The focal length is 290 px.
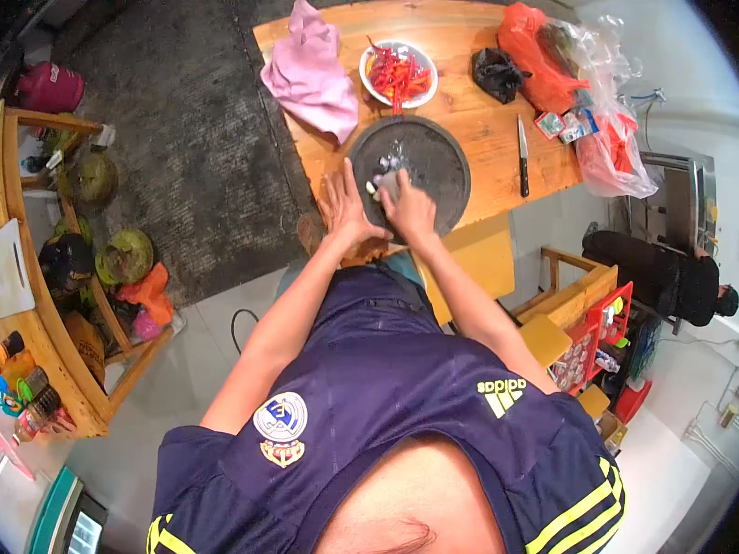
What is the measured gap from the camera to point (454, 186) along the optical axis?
1.765 feet

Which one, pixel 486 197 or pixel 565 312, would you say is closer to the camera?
pixel 486 197

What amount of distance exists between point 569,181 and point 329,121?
0.700m

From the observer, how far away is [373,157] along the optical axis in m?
0.506

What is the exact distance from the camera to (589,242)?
1670 mm

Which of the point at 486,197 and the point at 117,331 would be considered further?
the point at 117,331

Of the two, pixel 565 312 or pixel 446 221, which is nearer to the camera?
pixel 446 221

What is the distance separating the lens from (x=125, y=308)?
3.264ft

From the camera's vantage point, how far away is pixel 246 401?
233 millimetres

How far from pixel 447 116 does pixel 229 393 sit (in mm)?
632

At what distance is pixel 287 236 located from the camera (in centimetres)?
123.1

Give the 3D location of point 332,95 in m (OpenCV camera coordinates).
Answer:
(-0.064, -0.346, 0.459)

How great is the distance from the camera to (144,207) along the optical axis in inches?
38.84

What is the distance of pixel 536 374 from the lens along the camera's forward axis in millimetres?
267

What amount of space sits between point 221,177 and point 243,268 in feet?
1.434

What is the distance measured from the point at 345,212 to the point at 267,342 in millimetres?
255

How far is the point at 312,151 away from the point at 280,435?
49.0 cm

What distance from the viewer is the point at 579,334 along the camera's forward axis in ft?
3.298

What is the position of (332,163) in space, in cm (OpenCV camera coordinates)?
(-7.0, -22.1, 51.8)

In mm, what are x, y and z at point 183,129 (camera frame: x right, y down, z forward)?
(-832, -681, 959)

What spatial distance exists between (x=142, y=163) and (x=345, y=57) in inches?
43.68
